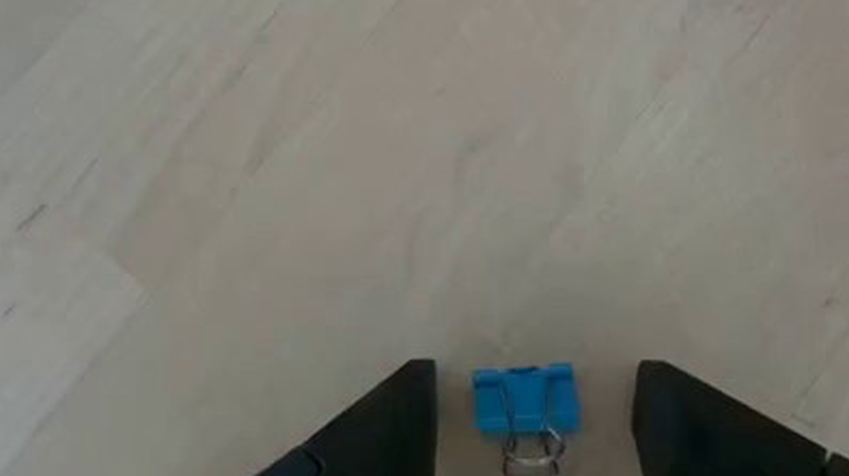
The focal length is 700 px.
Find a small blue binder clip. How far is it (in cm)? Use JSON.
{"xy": [524, 395], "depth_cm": 10.0}
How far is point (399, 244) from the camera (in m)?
0.114
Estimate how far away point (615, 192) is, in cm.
11.4
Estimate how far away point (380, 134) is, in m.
0.118
